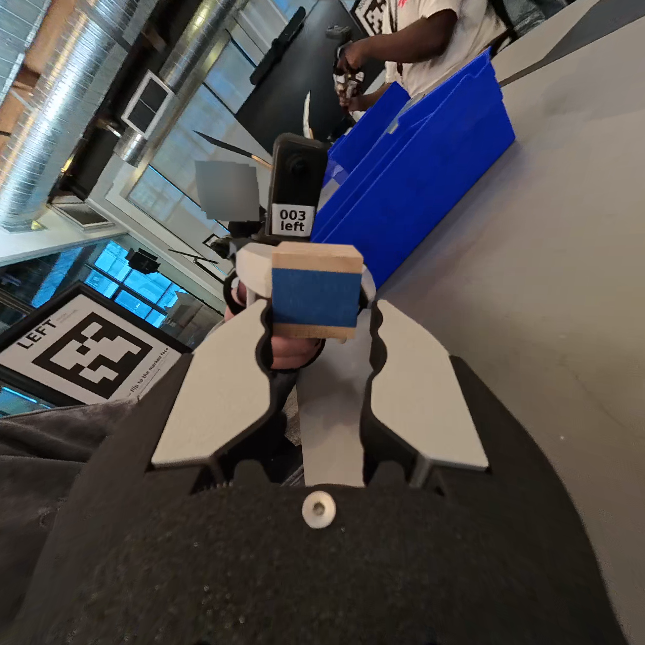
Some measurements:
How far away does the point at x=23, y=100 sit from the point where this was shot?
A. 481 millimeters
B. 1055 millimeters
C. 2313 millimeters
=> C
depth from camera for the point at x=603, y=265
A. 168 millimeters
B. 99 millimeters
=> A
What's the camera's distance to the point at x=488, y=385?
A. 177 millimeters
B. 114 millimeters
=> A
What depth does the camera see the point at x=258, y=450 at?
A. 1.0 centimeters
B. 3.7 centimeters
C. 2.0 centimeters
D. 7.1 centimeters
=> D
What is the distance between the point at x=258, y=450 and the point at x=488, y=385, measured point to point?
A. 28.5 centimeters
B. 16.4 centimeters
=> B
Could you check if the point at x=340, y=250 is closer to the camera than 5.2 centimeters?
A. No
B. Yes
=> A
